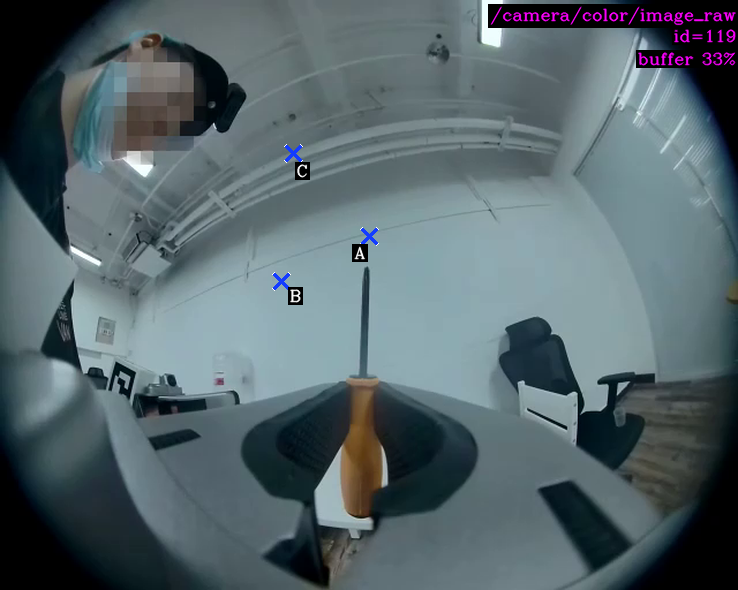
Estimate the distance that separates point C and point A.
1.00 meters.
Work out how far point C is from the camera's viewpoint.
1.17 meters.
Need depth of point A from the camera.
1.47 meters.
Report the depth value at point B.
1.49 meters.
